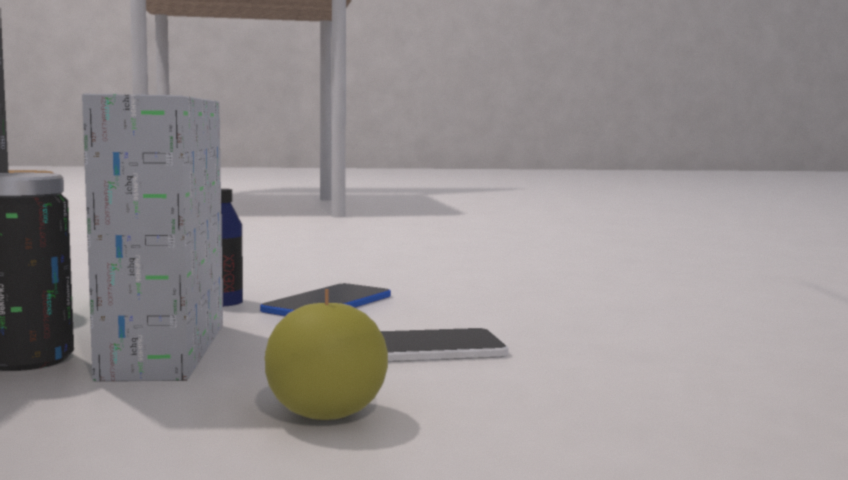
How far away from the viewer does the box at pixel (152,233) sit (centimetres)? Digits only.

62.3

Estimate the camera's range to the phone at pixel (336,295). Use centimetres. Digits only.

92.2

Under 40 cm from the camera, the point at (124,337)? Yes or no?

no

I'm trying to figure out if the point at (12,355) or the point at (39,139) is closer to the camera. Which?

point at (12,355)

